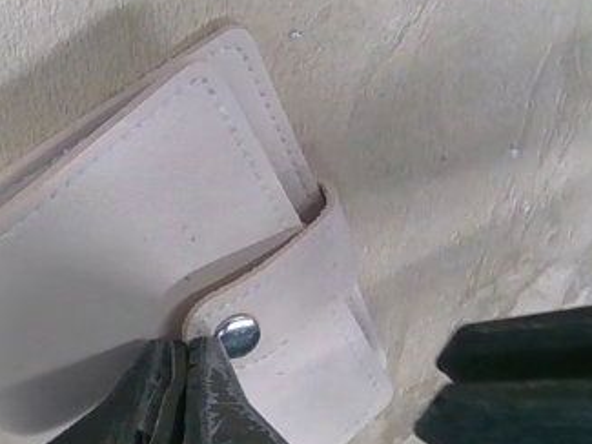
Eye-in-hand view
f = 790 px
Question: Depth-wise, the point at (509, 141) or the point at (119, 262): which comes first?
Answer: The point at (119, 262)

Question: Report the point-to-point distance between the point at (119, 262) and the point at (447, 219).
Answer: Approximately 10.1 cm

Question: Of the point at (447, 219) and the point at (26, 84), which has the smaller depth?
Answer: The point at (26, 84)

